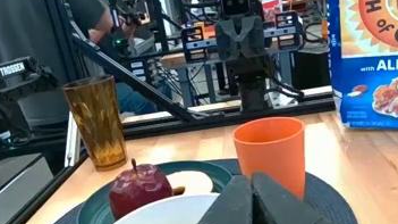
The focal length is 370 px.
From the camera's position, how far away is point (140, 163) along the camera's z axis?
0.670 meters

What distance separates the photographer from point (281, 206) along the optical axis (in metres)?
0.080

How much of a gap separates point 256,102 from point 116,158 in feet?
0.997

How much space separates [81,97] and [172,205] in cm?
35.0

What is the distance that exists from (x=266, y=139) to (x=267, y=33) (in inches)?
10.54

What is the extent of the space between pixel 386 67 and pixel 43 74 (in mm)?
653

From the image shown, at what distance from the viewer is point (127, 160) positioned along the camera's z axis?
69.0cm

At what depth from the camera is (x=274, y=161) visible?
36.3 cm

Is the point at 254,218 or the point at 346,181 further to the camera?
the point at 346,181

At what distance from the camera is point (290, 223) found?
0.072 metres

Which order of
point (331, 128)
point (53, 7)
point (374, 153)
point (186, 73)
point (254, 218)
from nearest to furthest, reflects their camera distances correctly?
point (254, 218) < point (374, 153) < point (331, 128) < point (53, 7) < point (186, 73)

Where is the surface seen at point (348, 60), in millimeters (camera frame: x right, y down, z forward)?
(241, -82, 591)

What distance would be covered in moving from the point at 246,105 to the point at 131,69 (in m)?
1.625

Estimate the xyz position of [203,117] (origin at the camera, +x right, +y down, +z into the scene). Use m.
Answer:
(0.010, 0.013, 0.778)

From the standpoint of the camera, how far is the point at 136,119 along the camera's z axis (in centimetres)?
88.2

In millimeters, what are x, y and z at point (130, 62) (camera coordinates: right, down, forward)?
(-419, -301, 2272)

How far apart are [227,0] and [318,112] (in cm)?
30.3

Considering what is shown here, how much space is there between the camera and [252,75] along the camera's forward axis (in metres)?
0.744

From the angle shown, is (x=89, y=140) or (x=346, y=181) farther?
(x=89, y=140)

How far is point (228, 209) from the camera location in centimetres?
7.8

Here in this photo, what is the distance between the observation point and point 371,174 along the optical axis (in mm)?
475

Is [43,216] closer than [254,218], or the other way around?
[254,218]

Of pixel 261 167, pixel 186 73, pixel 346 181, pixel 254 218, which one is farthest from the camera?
pixel 186 73
